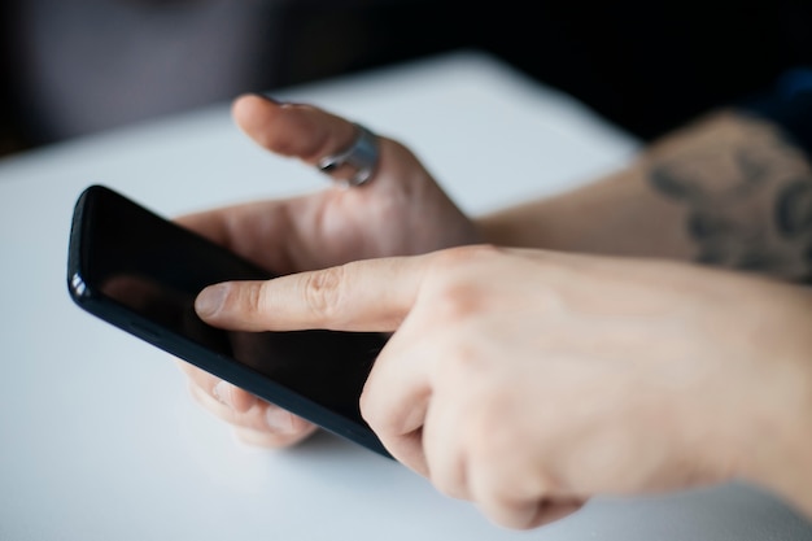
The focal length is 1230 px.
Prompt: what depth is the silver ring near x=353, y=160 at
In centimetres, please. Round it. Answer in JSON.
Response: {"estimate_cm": 46}

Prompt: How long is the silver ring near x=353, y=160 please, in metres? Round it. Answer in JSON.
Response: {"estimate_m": 0.02}

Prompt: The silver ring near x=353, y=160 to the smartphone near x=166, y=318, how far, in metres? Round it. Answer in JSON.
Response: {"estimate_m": 0.12}

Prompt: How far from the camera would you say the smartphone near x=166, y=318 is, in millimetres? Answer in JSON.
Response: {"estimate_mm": 366}

